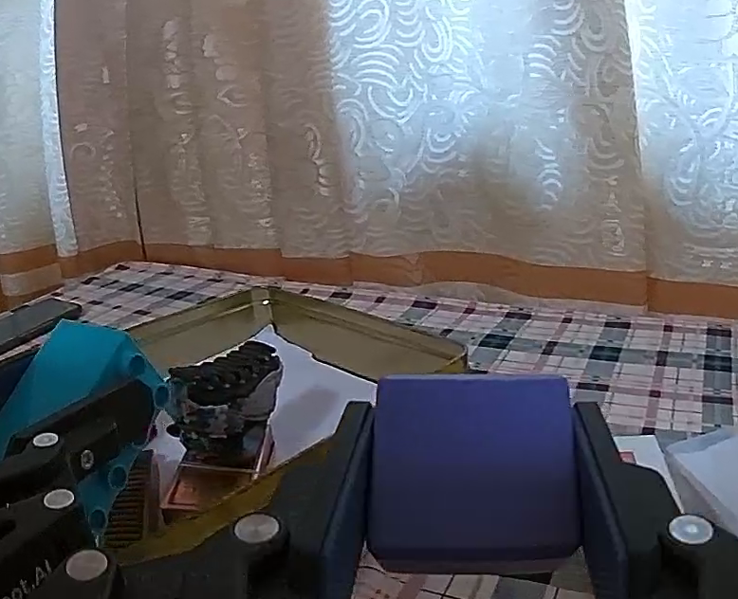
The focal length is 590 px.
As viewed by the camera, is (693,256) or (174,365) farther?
(693,256)

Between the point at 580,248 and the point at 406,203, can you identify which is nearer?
the point at 580,248

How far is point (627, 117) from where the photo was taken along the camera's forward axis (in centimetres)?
40.0

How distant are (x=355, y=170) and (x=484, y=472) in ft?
1.486

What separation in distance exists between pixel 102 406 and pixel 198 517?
0.065m

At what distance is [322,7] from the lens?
476 millimetres

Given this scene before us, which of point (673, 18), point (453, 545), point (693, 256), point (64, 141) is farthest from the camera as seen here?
point (64, 141)

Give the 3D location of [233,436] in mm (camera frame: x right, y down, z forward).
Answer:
(-66, 65, 269)

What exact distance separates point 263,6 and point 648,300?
0.450m

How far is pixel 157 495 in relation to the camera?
0.261 m

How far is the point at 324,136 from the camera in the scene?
0.531 m

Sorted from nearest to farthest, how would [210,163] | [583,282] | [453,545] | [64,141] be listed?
[453,545] < [583,282] < [210,163] < [64,141]

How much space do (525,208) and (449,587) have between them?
34.7 centimetres

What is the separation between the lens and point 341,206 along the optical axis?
55.4cm

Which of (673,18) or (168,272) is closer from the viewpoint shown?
(673,18)

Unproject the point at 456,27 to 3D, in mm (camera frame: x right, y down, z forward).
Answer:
(72, -243, 476)

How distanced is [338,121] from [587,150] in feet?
0.738

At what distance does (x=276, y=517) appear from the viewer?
0.080m

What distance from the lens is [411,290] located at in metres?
0.547

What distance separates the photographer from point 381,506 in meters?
0.100

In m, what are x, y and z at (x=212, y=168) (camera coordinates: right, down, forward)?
(-0.176, -0.142, 0.620)

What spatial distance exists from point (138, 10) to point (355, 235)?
1.255 feet

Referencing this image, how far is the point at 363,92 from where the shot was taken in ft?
1.604
